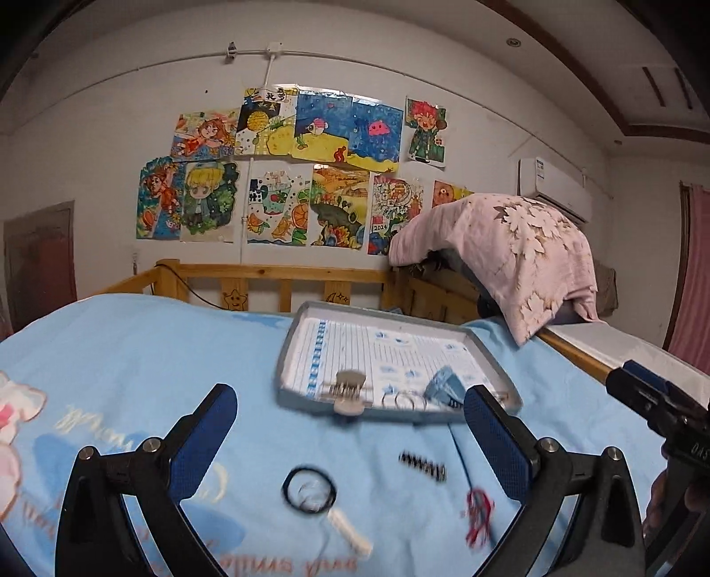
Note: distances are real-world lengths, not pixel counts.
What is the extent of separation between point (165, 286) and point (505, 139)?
1966mm

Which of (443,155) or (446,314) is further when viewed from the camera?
(443,155)

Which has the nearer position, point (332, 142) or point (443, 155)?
point (332, 142)

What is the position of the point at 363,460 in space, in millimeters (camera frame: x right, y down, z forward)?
(13, 165, 267)

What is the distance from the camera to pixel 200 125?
2.849ft

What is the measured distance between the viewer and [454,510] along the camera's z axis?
199mm

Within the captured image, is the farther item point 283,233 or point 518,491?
point 283,233

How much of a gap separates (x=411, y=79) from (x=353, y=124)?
459mm

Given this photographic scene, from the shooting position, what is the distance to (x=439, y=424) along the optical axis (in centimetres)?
32.6

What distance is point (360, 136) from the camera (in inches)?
41.89

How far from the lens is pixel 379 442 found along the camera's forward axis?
29.0cm

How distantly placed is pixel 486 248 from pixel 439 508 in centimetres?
60.8

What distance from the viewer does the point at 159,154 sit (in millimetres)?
855

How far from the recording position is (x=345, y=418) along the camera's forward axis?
1.052ft

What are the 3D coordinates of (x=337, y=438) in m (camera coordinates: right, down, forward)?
(-0.016, 0.149, 0.291)

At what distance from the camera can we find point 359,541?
17.0cm

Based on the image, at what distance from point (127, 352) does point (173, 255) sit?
97.1 cm
